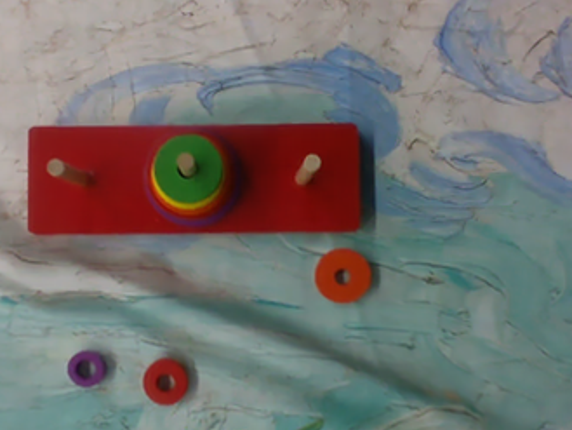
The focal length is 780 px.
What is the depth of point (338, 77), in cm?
43.3
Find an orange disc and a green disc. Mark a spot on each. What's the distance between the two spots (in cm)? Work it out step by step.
Orange disc: at (345, 275), depth ~ 42.5 cm
Green disc: at (193, 188), depth ~ 38.6 cm
Difference across the image ~ 9.2 cm
Depth difference = 42.5 - 38.6 = 3.9 cm
Distance = sqrt(difference across the image**2 + depth difference**2) = sqrt(9.2**2 + 3.9**2) = 10.0 cm
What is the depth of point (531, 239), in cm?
42.5
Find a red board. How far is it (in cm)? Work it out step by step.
Position in the image: (108, 206)
Edge pixels: (29, 181), (358, 177)
Apparent size = sqrt((358 - 29)**2 + (181 - 177)**2) = 329 px
Physical size ~ 17.6 cm
Depth = focal length * physical size / apparent size = 780 * 17.6 / 329 = 41.7 cm
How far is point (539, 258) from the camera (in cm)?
42.4
